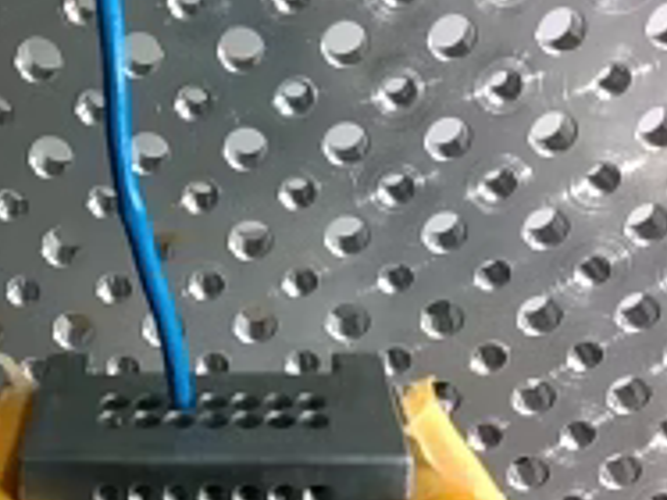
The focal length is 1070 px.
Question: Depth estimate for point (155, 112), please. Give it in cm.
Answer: 21.2 centimeters

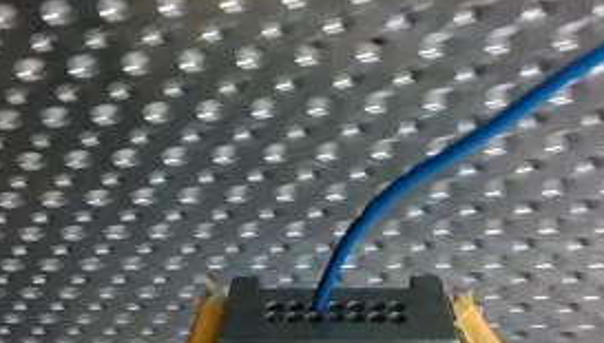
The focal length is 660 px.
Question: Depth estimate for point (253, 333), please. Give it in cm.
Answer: 10.9 centimeters

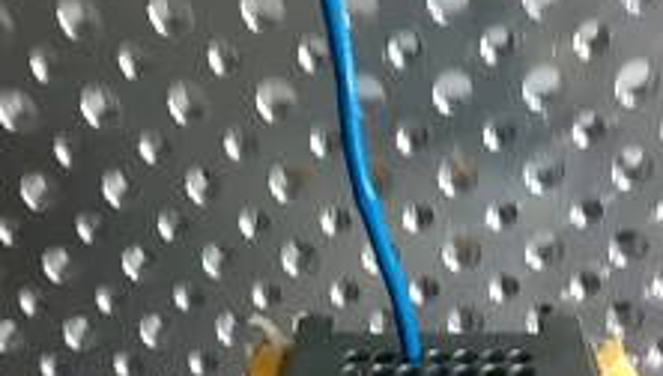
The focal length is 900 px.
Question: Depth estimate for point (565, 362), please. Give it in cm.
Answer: 11.3 centimeters

